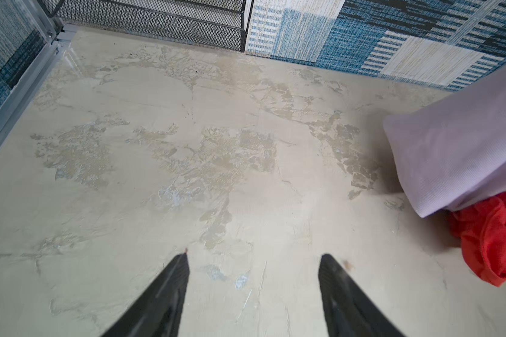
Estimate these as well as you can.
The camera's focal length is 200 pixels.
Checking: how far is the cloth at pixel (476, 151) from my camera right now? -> about 0.272 meters
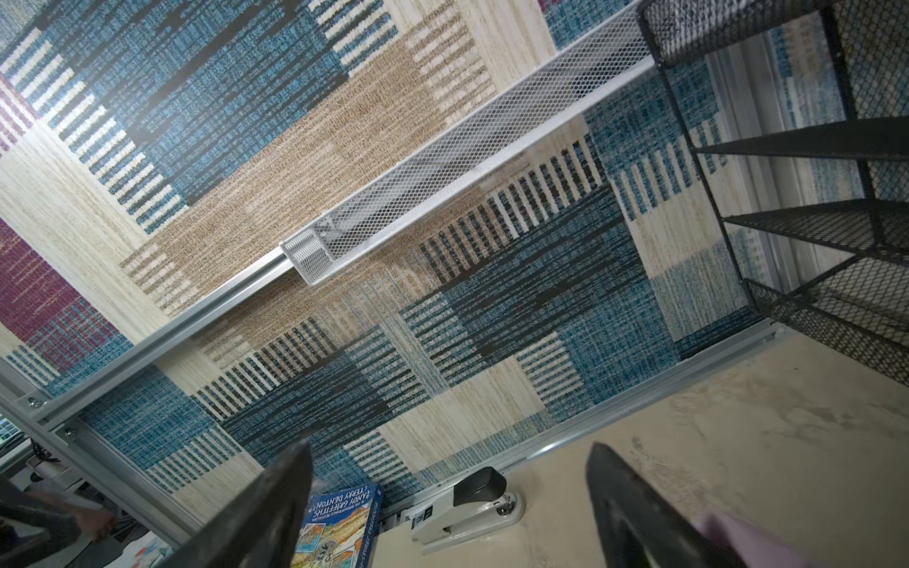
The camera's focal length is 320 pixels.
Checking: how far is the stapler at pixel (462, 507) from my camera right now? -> about 0.392 meters
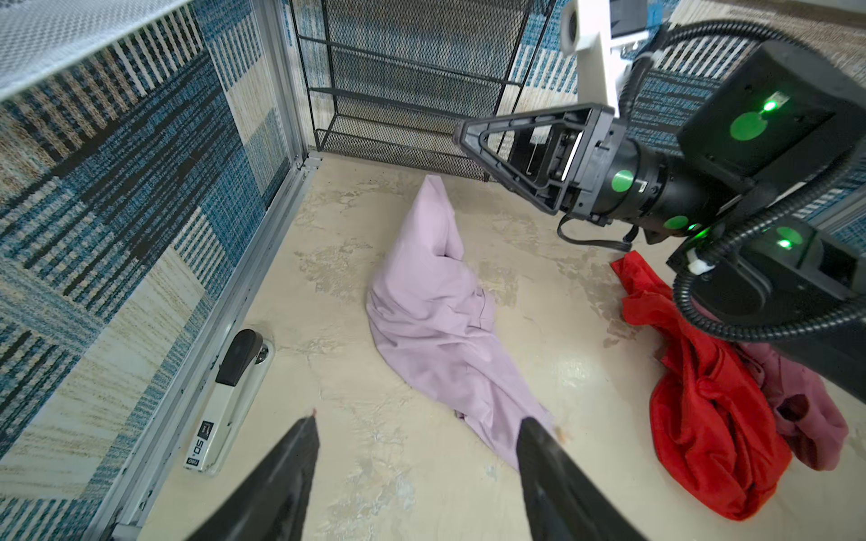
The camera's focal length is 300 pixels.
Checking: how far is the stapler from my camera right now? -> about 0.351 meters
